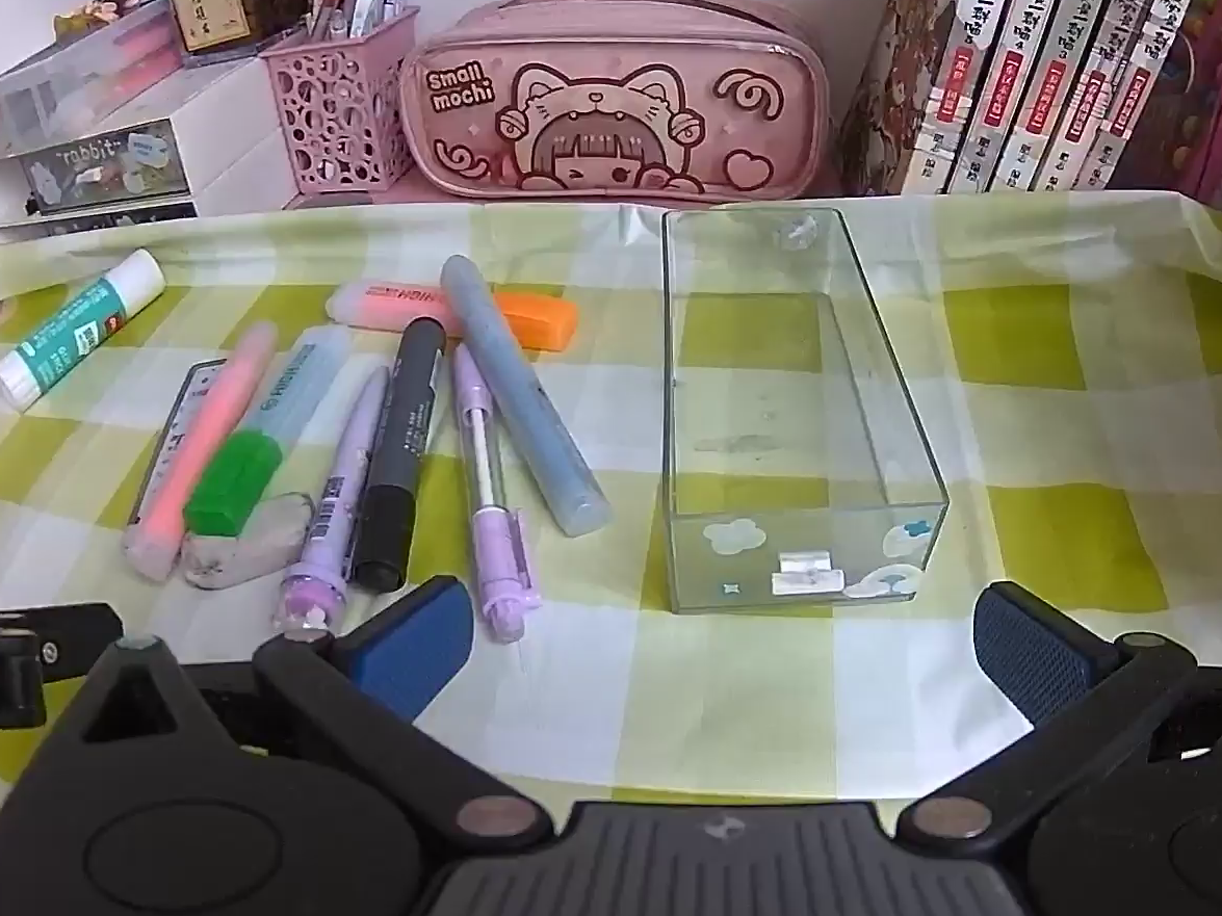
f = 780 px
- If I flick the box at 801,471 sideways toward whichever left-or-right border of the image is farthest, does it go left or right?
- Left.
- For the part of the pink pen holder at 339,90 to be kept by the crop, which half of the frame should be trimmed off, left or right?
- Right.
